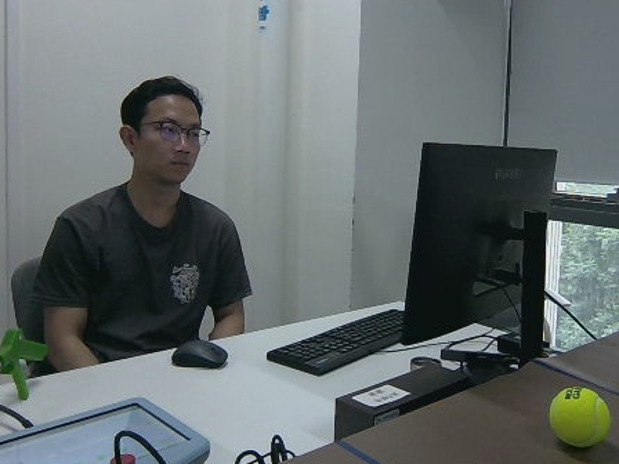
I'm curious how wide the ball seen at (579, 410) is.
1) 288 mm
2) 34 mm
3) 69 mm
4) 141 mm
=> 3
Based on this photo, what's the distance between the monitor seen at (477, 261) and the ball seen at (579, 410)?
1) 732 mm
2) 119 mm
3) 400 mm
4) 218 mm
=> 3
